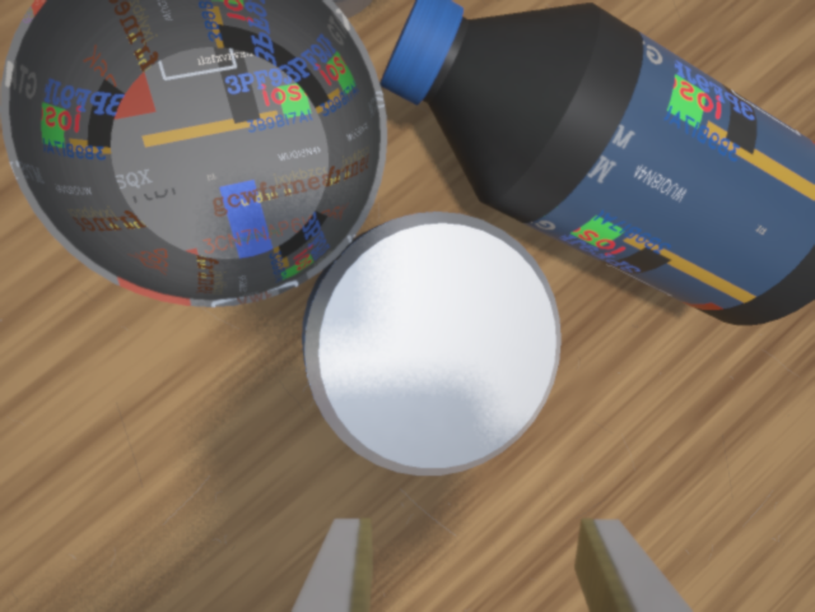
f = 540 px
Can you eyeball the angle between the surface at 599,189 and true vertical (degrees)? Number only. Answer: 47
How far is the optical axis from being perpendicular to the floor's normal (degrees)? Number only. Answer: 76
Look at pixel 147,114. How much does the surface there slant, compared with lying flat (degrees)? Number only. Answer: 0
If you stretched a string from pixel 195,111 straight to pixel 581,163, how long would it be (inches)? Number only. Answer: 4.7
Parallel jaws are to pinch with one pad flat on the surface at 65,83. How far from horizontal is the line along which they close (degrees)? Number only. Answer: 16
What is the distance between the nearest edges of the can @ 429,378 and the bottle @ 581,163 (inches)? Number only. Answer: 0.2
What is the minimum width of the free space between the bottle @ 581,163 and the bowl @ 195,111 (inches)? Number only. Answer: 0.2
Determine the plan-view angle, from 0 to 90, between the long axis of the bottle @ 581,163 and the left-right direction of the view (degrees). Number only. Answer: 23
